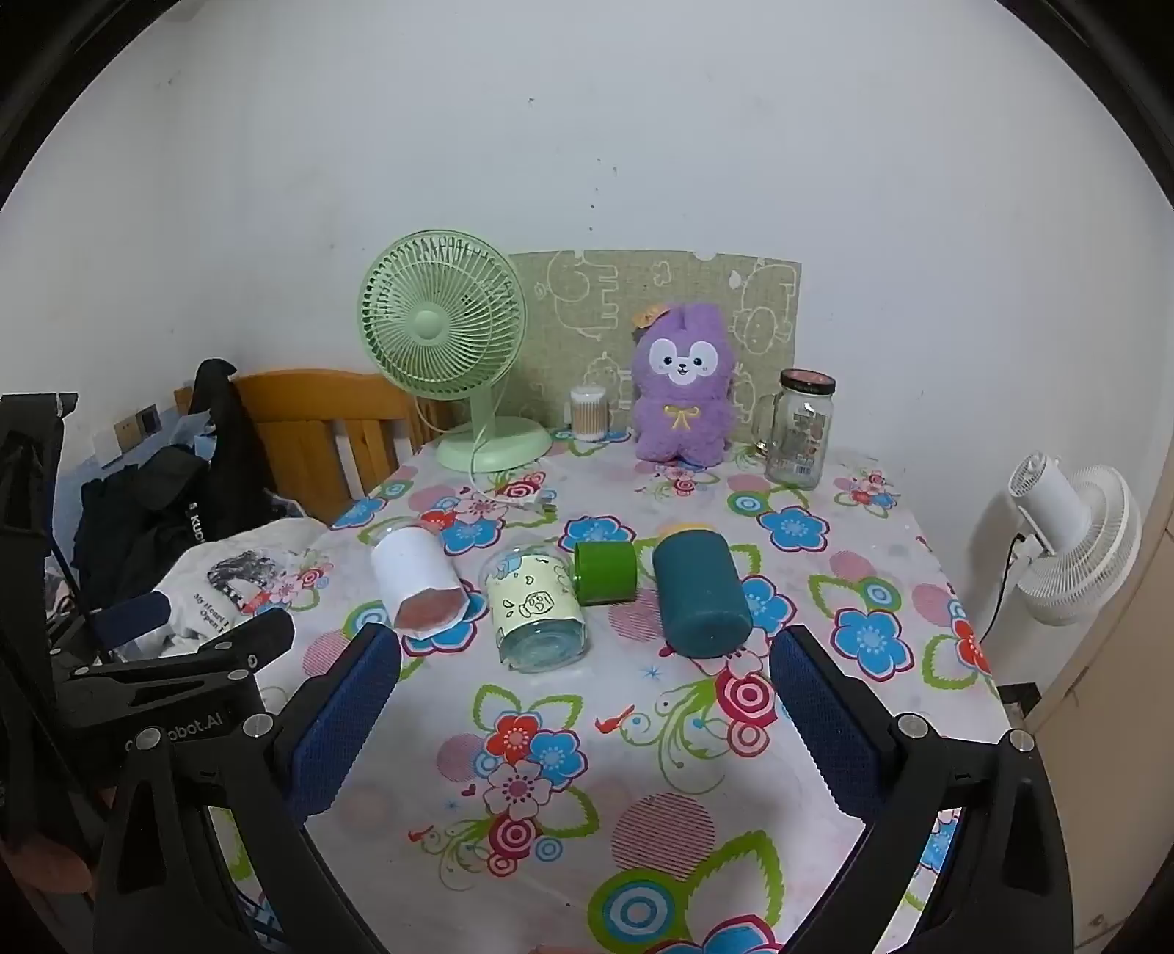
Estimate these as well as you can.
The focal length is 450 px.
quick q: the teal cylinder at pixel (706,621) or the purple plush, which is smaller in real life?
teal cylinder
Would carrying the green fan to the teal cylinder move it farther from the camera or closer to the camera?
closer
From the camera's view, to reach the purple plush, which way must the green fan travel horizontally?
right
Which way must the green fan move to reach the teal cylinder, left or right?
right
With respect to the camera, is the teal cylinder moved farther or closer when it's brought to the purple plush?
farther
